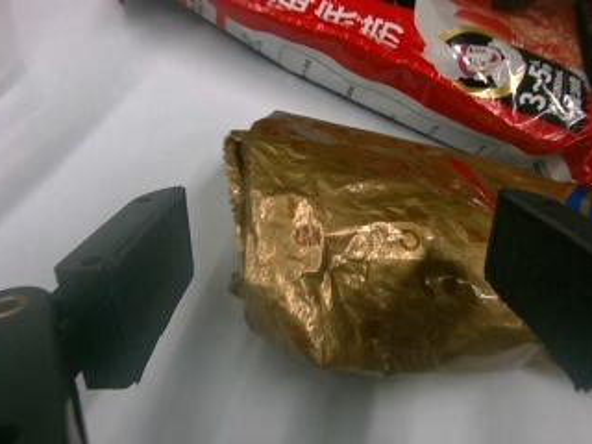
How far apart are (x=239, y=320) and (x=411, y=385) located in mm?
56

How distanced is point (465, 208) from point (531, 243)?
0.117ft

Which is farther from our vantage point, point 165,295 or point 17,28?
point 17,28

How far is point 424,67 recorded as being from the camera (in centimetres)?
15.6

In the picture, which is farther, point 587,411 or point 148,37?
point 148,37

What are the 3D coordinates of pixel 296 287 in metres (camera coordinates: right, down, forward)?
(0.000, 0.015, 0.094)

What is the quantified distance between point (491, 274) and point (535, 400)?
0.199ft

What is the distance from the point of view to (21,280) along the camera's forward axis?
109mm

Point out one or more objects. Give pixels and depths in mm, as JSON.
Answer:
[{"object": "gold bag", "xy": [365, 269], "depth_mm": 99}]

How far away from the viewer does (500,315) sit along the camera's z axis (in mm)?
104

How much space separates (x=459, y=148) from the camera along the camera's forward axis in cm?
17.3

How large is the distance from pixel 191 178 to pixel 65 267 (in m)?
0.081

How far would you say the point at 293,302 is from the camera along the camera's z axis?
0.094 meters

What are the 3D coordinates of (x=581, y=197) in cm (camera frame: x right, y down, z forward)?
(10.6, -0.9, 14.4)

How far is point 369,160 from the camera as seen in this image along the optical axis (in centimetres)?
12.0

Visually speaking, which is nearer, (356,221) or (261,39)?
(356,221)

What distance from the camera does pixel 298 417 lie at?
10.8 cm

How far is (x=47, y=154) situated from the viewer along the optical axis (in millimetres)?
131
